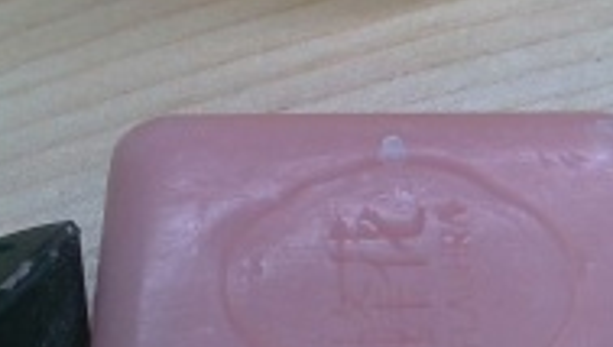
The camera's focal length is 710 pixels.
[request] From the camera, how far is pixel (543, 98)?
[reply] About 13.1 cm
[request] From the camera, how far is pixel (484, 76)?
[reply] About 13.2 cm
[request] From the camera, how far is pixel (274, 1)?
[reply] About 13.8 cm
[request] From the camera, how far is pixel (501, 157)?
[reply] About 8.5 cm
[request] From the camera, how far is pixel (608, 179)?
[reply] About 8.4 cm
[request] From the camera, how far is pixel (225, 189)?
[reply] About 8.3 cm
